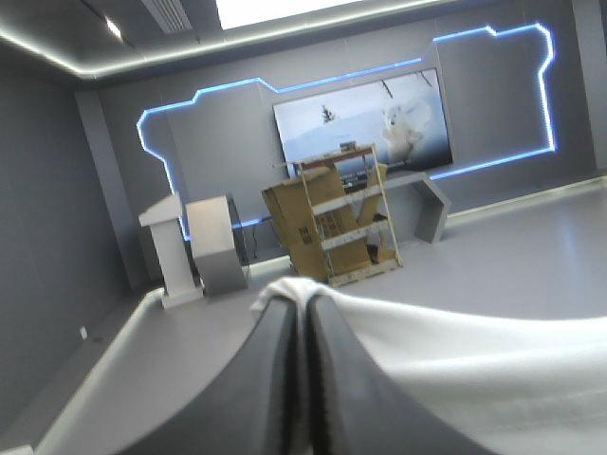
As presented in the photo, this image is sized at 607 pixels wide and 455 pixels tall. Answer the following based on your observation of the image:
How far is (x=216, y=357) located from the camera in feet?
11.919

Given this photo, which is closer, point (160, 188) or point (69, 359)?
point (69, 359)

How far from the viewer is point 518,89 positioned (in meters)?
6.062

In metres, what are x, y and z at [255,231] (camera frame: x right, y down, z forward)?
(-0.589, 0.366, 6.191)

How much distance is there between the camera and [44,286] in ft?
12.907

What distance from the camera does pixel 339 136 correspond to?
6006 millimetres

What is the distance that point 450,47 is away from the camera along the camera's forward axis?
598.9 cm

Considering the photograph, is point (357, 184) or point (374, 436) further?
point (357, 184)

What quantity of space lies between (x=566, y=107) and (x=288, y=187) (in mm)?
3946

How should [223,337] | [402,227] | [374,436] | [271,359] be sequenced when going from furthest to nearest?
[402,227] → [223,337] → [271,359] → [374,436]

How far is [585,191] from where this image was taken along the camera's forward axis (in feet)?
19.955

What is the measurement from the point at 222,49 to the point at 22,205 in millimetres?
2818

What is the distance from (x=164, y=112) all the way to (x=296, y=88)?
1701mm

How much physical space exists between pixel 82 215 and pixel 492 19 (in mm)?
5459

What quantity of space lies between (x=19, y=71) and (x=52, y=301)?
2168mm

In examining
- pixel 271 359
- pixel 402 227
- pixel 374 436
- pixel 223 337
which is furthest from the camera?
pixel 402 227

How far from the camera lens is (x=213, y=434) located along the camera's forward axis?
0.062 m

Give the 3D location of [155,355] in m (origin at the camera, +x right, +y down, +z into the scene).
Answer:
(-1.227, 1.288, 3.994)

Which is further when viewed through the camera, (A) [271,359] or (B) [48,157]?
(B) [48,157]

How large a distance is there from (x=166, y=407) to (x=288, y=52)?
172.72 inches

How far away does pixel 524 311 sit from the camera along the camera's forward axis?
10.292 feet

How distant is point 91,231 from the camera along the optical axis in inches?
208.98

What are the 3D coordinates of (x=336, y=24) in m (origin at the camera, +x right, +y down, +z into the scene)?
(0.422, -2.109, 5.504)
